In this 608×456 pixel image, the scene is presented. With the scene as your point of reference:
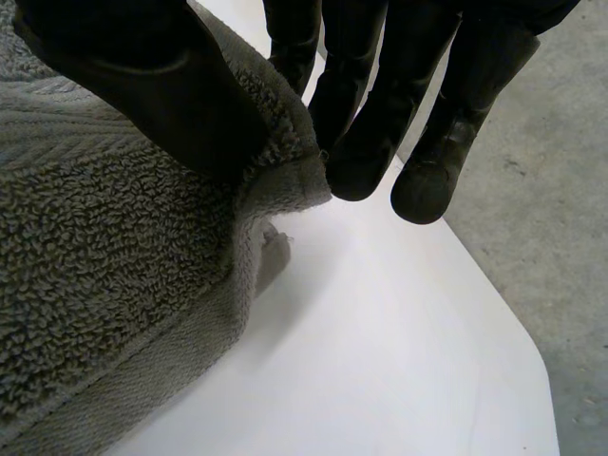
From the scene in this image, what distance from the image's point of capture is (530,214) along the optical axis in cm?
46.4

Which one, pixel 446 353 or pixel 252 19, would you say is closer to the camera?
pixel 446 353

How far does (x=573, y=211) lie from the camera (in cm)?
44.2

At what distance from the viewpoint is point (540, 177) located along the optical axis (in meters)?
0.449

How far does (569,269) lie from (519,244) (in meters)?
0.063

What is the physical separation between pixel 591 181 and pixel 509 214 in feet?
0.298

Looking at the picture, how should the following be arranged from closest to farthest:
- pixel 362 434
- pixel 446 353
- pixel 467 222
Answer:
pixel 362 434 → pixel 446 353 → pixel 467 222

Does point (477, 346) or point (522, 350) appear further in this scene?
point (522, 350)

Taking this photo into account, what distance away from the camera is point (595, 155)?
419mm

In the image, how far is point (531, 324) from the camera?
0.496 meters

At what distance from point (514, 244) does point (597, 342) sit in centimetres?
15.6

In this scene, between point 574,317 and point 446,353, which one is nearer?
point 446,353

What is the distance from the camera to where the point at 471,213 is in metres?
0.497

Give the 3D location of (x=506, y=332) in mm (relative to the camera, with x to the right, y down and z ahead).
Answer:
(246, 128, 443)

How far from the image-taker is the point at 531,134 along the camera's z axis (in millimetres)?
442

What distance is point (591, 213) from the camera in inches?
17.09

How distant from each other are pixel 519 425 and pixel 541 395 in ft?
0.368

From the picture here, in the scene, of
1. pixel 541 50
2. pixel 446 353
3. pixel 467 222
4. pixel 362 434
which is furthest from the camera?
pixel 467 222

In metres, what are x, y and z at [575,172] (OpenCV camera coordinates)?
(0.320, -0.061, 0.431)

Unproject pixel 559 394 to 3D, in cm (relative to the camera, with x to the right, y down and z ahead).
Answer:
(35.1, 23.1, 50.4)

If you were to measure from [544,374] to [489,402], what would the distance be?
0.215 m

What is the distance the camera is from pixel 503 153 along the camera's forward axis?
18.13 inches

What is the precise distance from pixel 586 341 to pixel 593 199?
0.185 m
